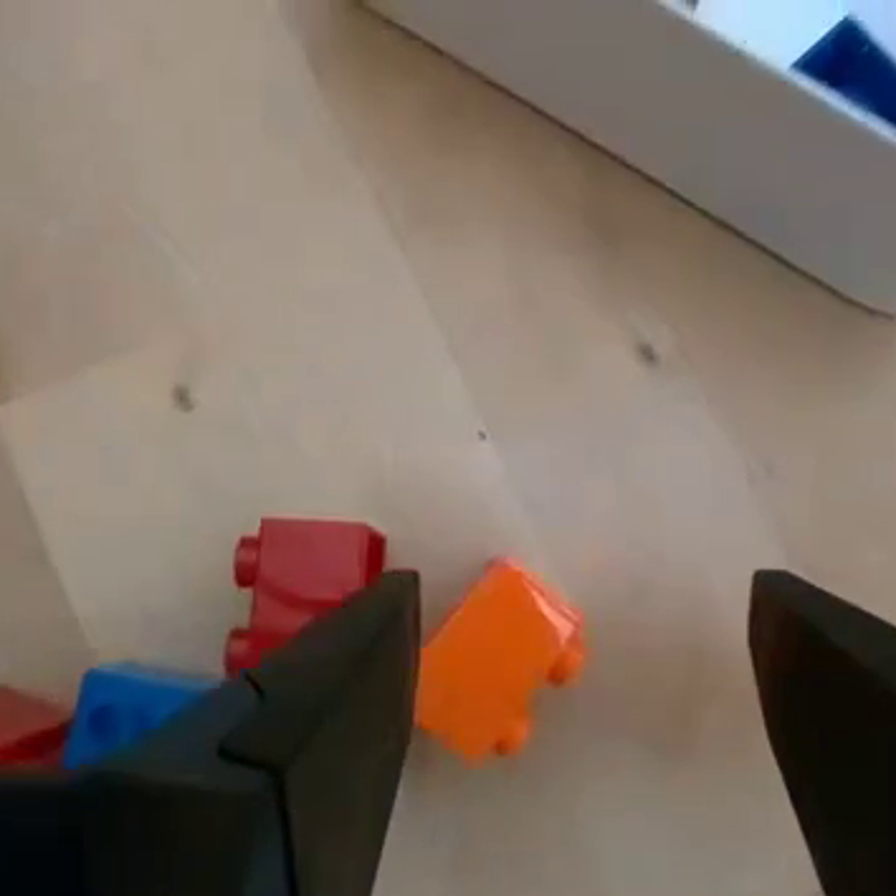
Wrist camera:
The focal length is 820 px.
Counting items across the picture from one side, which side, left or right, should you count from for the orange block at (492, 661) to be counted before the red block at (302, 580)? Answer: right
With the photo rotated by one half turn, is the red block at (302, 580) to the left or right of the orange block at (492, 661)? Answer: right
